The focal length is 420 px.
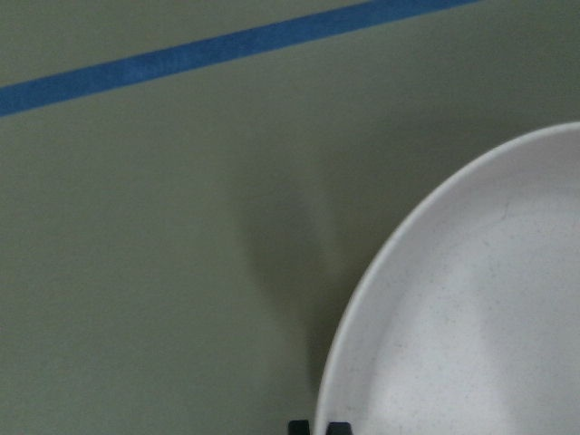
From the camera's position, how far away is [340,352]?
0.15 m

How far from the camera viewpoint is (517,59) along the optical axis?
7.24 inches

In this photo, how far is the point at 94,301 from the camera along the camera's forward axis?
0.16 m

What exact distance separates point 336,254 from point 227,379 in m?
0.07

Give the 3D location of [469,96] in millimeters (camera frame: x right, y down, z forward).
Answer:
(77, -53, 181)

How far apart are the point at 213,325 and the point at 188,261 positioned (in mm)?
28

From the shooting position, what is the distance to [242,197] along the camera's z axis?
0.17 meters

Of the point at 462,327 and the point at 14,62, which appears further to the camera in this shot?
the point at 462,327

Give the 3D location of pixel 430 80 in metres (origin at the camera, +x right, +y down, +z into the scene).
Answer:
(0.059, -0.059, 0.178)

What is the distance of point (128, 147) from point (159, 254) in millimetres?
42

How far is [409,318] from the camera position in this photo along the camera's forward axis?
0.17m

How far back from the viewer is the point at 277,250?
0.561 ft

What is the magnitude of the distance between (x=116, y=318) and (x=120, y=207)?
43 millimetres

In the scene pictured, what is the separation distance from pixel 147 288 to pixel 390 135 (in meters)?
0.12

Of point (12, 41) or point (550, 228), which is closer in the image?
point (12, 41)

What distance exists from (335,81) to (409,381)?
0.13 meters

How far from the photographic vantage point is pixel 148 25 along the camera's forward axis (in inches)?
6.28

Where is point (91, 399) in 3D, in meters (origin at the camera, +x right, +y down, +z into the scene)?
(-0.077, 0.069, 0.162)

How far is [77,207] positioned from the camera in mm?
158

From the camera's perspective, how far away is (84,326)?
161 mm
